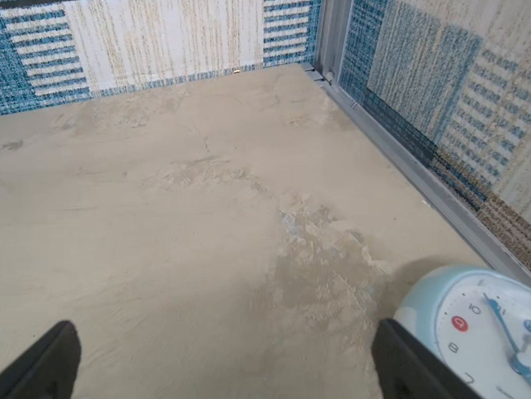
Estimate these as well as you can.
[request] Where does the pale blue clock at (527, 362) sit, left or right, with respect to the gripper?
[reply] right
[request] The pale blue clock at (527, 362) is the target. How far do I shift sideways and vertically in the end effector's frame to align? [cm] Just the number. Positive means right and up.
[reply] (15.1, -6.9)
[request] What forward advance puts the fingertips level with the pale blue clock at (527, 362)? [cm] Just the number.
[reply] 4.1
